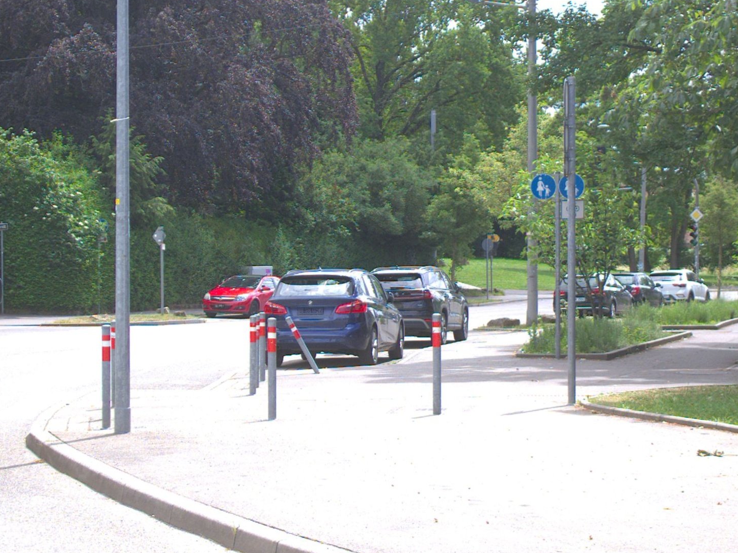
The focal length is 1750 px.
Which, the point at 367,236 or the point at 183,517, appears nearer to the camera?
the point at 183,517

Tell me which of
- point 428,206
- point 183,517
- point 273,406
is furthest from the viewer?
point 428,206

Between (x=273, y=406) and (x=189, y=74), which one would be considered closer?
(x=273, y=406)

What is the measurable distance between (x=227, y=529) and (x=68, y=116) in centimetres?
5227

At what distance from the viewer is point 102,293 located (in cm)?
5503

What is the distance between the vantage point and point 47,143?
54077 mm

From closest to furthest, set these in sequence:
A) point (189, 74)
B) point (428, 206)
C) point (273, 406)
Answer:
point (273, 406) < point (189, 74) < point (428, 206)

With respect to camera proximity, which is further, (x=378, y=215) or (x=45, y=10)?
(x=378, y=215)

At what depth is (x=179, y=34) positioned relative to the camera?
201ft

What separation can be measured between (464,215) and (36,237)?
25539mm

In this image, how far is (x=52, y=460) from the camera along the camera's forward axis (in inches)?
536

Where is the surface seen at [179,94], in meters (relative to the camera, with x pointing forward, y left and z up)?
(60.82, 6.63, 6.31)

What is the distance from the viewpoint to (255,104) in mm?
60015

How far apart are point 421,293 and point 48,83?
2711 cm

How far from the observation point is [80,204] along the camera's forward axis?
54.7 meters

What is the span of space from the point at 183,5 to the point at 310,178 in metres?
9.49

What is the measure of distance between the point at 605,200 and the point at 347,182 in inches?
1678

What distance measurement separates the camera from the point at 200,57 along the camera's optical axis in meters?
64.7

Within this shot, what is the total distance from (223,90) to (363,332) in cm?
3741

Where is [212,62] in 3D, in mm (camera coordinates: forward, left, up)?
(60766, 5460, 7428)

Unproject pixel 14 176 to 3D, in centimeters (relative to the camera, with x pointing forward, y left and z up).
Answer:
(5428, 1108, 310)

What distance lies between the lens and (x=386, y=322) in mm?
27721

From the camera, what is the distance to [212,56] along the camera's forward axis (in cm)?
6073
